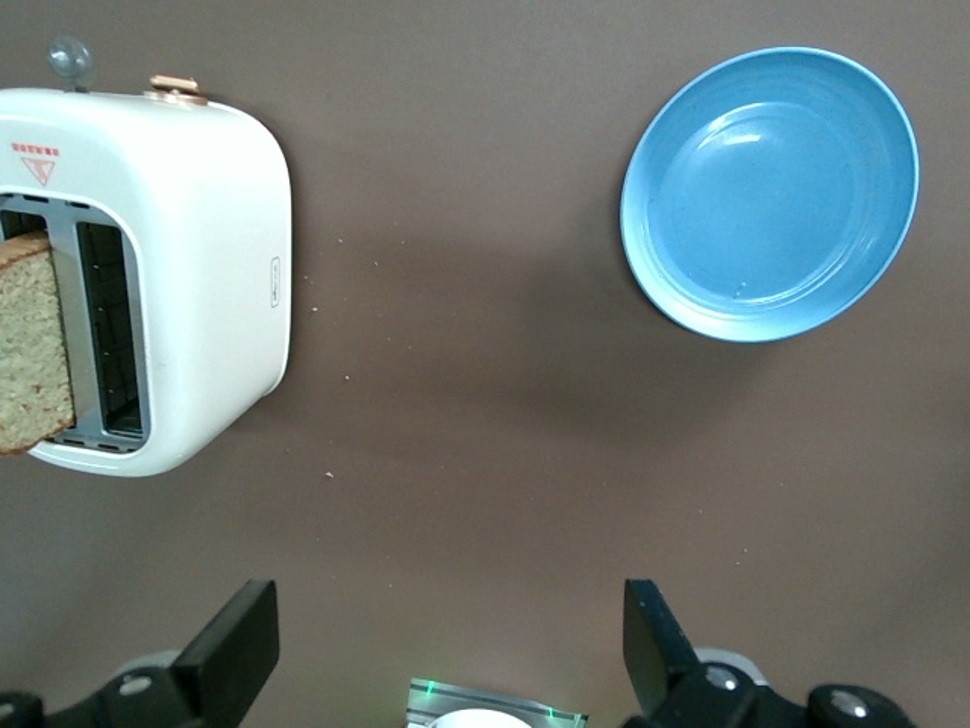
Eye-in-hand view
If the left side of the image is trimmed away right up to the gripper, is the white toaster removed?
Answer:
yes
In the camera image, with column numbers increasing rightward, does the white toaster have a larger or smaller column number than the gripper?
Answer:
smaller
